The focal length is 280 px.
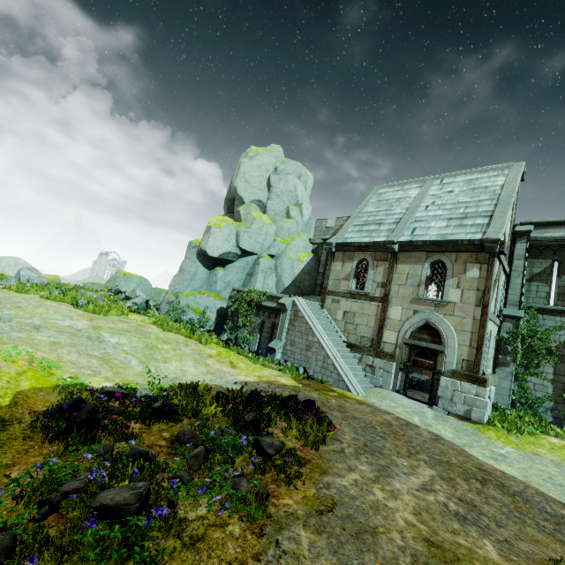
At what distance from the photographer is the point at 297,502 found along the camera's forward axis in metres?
4.45

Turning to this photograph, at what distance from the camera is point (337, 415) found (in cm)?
902

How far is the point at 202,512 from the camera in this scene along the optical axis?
385 cm

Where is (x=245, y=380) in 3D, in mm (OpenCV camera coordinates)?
(-1416, 3771, 10922)

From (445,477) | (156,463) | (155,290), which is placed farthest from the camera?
(155,290)

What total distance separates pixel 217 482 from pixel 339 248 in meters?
14.6

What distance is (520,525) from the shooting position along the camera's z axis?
5348mm

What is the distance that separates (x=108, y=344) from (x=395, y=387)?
1245 cm

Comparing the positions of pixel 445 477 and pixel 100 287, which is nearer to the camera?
pixel 445 477

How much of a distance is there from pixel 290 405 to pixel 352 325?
29.0 feet

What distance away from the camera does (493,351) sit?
1442cm

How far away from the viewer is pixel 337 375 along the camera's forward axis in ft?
42.4

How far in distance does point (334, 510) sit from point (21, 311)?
37.9ft

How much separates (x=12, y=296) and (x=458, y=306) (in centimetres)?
1886

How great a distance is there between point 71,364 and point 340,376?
1005 cm

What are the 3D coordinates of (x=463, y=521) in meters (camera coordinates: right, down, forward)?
(3.20, 4.23, 5.01)

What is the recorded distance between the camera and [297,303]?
611 inches

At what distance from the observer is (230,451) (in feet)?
17.6

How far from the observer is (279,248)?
2297 centimetres

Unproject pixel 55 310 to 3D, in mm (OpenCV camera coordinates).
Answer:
(-8921, 1091, 11086)

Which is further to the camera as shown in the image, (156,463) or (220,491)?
(156,463)

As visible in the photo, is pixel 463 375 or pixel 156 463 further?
pixel 463 375

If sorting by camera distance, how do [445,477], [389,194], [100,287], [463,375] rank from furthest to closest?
[100,287]
[389,194]
[463,375]
[445,477]
